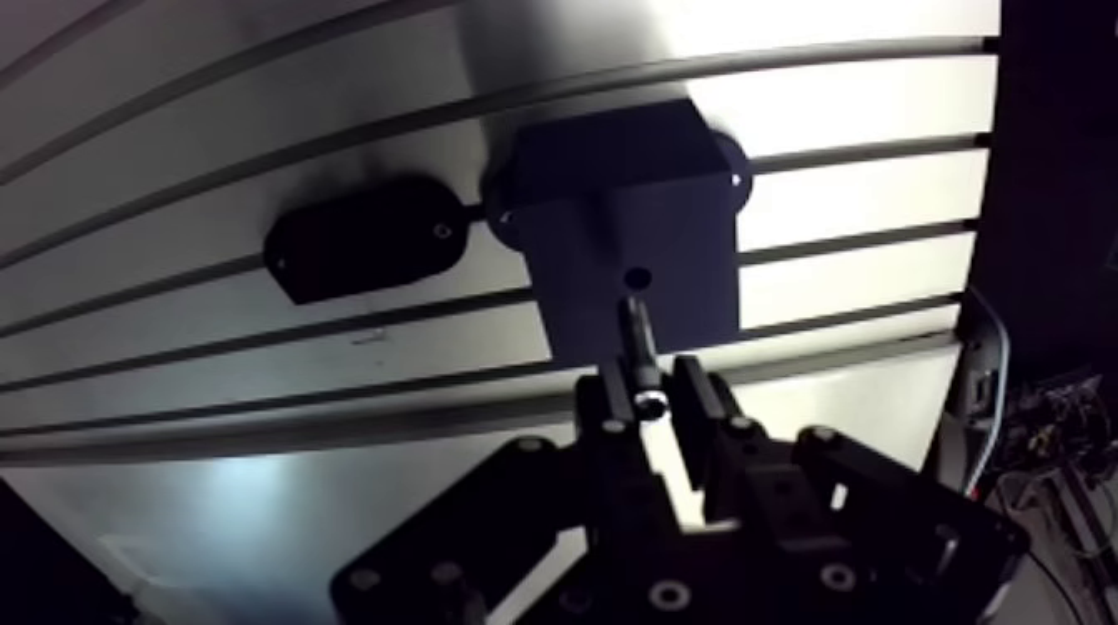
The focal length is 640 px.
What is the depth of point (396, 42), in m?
0.24
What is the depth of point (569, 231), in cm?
21.3
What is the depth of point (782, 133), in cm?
25.8
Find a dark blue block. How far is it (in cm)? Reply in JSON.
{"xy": [641, 250], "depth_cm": 21.7}
